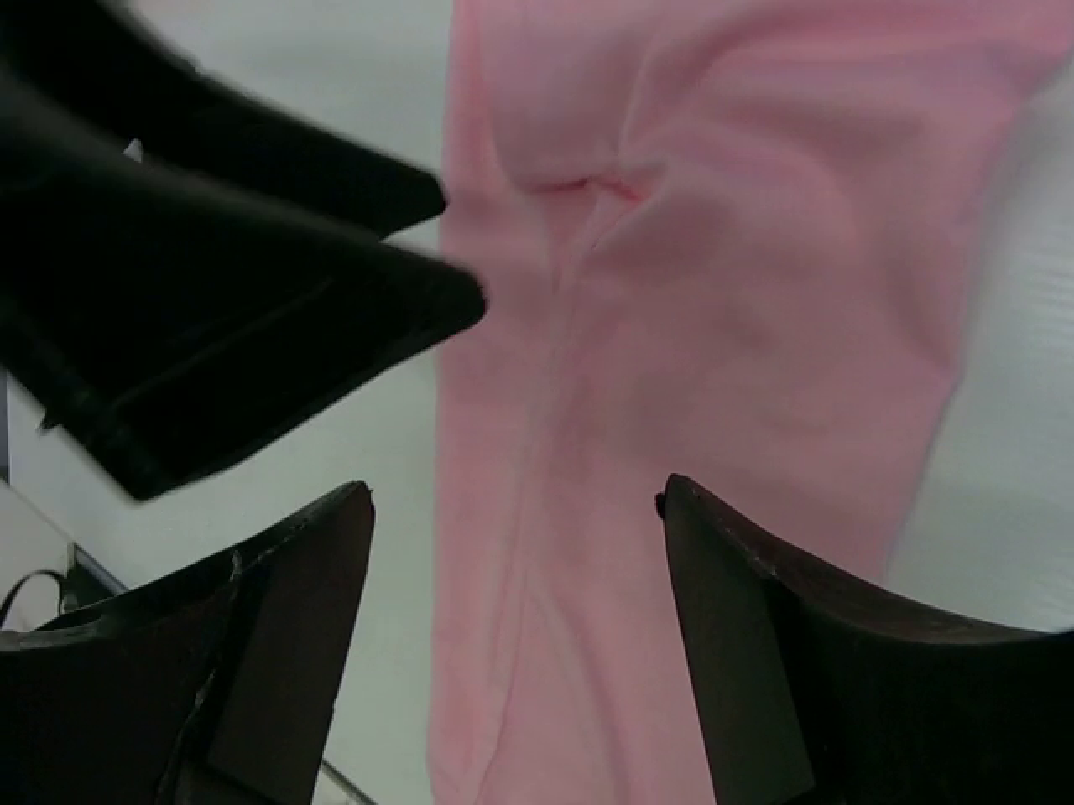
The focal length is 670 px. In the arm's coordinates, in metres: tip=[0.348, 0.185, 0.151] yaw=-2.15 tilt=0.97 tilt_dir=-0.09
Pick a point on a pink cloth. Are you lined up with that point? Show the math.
Pink cloth: at (714, 213)
Spot straight below the gripper: (709, 440)
Gap right in the image: about 0.004 m
Gap up in the image: about 0.082 m
Image right, in the arm's axes = (cos(yaw), sin(yaw)) = (cos(-2.15), sin(-2.15)) = (-0.547, -0.837)
Image up, in the arm's axes = (-sin(yaw), cos(yaw)) = (0.837, -0.547)
Move = gap right * image right + gap up * image up = 0.004 * (-0.547, -0.837) + 0.082 * (0.837, -0.547) = (0.066, -0.048) m
Target = tip + move = (0.348, 0.185) + (0.066, -0.048) = (0.414, 0.137) m
Length of the move = sqrt(0.066^2 + (-0.048)^2) = 0.082 m
Lined up (within 0.02 m)? 0.082 >= 0.02, so no
